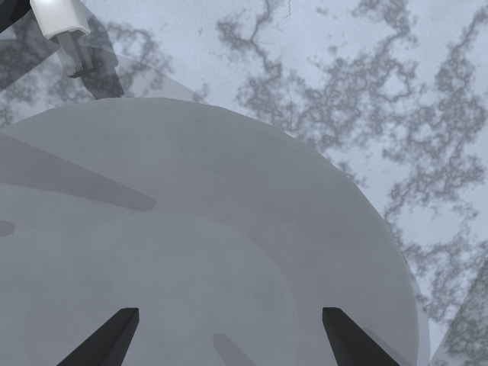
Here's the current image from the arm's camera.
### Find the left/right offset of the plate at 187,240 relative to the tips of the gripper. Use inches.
The side offset from the fingertips to the plate works out to 0.8 inches to the left.

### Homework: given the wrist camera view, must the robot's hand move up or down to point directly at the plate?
In image space, the end effector points at the plate after moving up.

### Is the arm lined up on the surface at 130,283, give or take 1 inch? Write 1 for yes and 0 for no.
0

